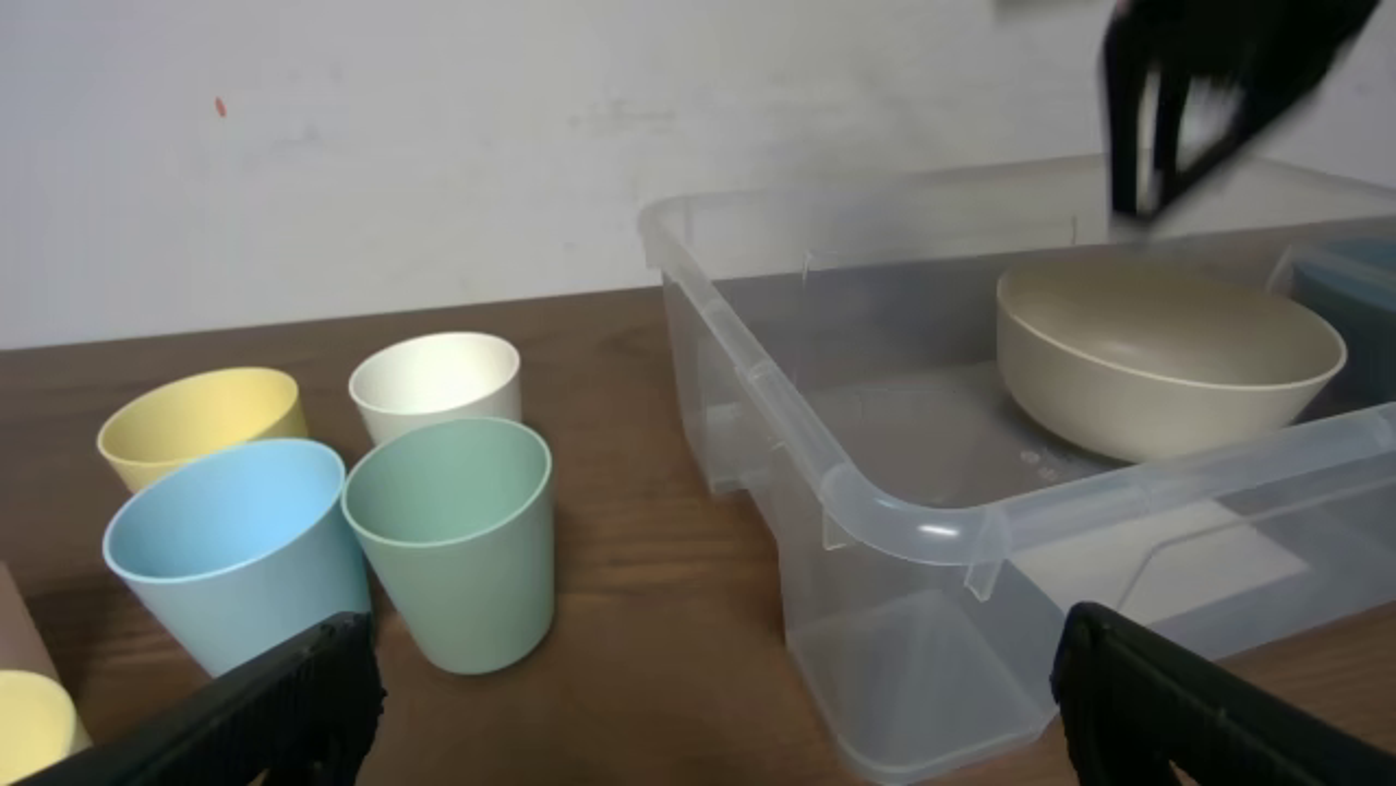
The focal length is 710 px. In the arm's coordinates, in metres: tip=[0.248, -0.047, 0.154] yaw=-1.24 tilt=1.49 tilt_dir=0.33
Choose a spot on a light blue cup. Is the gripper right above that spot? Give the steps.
Light blue cup: pixel (234, 568)
Going straight down, the gripper lands: below the picture
Error right in the picture ≈ -0.153 m
Error up in the picture ≈ 0.102 m
Picture right, in the arm's axes = (cos(yaw), sin(yaw)) = (cos(-1.24), sin(-1.24)) = (0.325, -0.946)
Picture up, in the arm's axes = (-sin(yaw), cos(yaw)) = (0.946, 0.325)
Move = error right × picture right + error up × picture up = -0.153 × (0.325, -0.946) + 0.102 × (0.946, 0.325) = (0.047, 0.178) m
Goal = tip + move = (0.248, -0.047) + (0.047, 0.178) = (0.295, 0.131) m
Length of the move = √(0.047² + 0.178²) = 0.184 m
Lined up (within 0.02 m)? 0.184 ≥ 0.02, so no
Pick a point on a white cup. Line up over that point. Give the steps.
White cup: pixel (443, 378)
Going straight down, the gripper lands: below the picture
Error right in the picture ≈ -0.133 m
Error up in the picture ≈ 0.252 m
Picture right, in the arm's axes = (cos(yaw), sin(yaw)) = (cos(-1.24), sin(-1.24)) = (0.325, -0.946)
Picture up, in the arm's axes = (-sin(yaw), cos(yaw)) = (0.946, 0.325)
Move = error right × picture right + error up × picture up = -0.133 × (0.325, -0.946) + 0.252 × (0.946, 0.325) = (0.195, 0.208) m
Goal = tip + move = (0.248, -0.047) + (0.195, 0.208) = (0.443, 0.161) m
Length of the move = √(0.195² + 0.208²) = 0.285 m
Lined up before the move (within 0.02 m)? 0.285 ≥ 0.02, so no
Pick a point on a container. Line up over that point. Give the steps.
Container: pixel (952, 525)
Going straight down, the gripper lands: below the picture
Error right in the picture ≈ 0.058 m
Error up in the picture ≈ 0.061 m
Picture right, in the arm's axes = (cos(yaw), sin(yaw)) = (cos(-1.24), sin(-1.24)) = (0.325, -0.946)
Picture up, in the arm's axes = (-sin(yaw), cos(yaw)) = (0.946, 0.325)
Move = error right × picture right + error up × picture up = 0.058 × (0.325, -0.946) + 0.061 × (0.946, 0.325) = (0.077, -0.035) m
Goal = tip + move = (0.248, -0.047) + (0.077, -0.035) = (0.325, -0.082) m
Length of the move = √(0.077² + (-0.035)²) = 0.085 m
Lined up before the move (within 0.02 m)? 0.085 ≥ 0.02, so no
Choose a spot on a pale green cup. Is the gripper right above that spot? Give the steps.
Pale green cup: pixel (448, 490)
Going straight down, the gripper lands: below the picture
Error right in the picture ≈ -0.110 m
Error up in the picture ≈ 0.177 m
Picture right, in the arm's axes = (cos(yaw), sin(yaw)) = (cos(-1.24), sin(-1.24)) = (0.325, -0.946)
Picture up, in the arm's axes = (-sin(yaw), cos(yaw)) = (0.946, 0.325)
Move = error right × picture right + error up × picture up = -0.110 × (0.325, -0.946) + 0.177 × (0.946, 0.325) = (0.132, 0.162) m
Goal = tip + move = (0.248, -0.047) + (0.132, 0.162) = (0.380, 0.115) m
Length of the move = √(0.132² + 0.162²) = 0.209 m
Lined up (within 0.02 m)? 0.209 ≥ 0.02, so no
